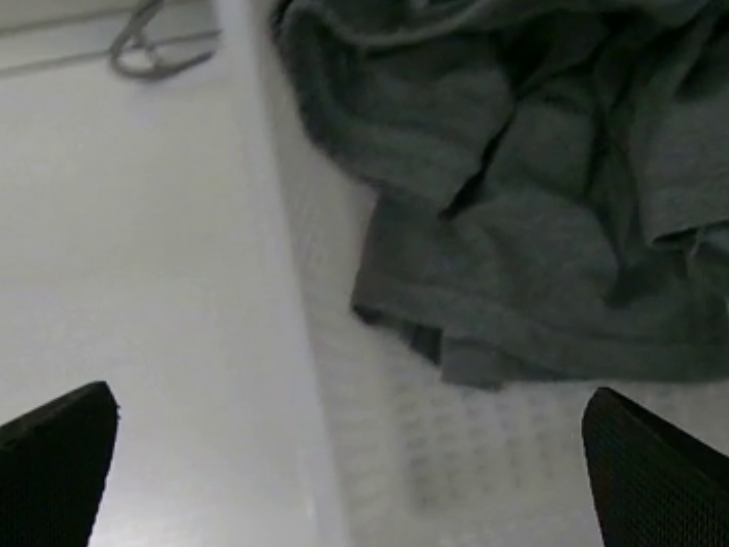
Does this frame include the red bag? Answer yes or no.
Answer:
no
